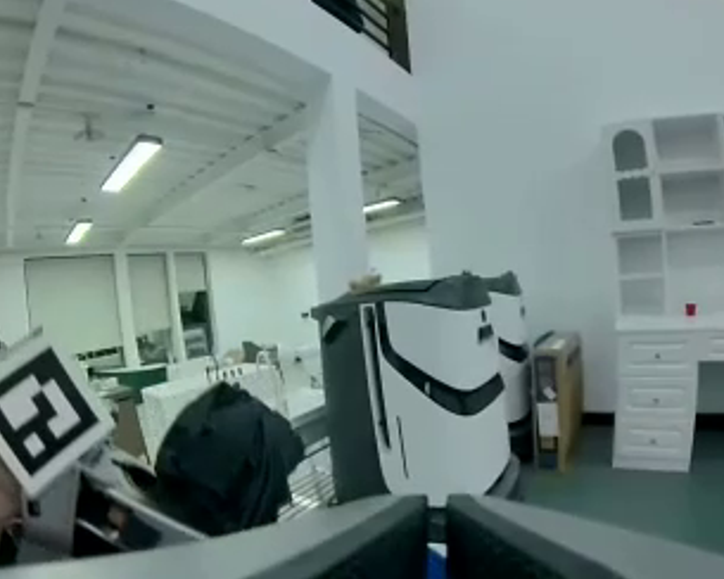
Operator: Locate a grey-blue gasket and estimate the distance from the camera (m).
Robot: The camera can't see the grey-blue gasket from here.
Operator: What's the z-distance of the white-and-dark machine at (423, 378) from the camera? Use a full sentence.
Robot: The estimated depth of the white-and-dark machine at (423, 378) from the camera is 1.16 m.
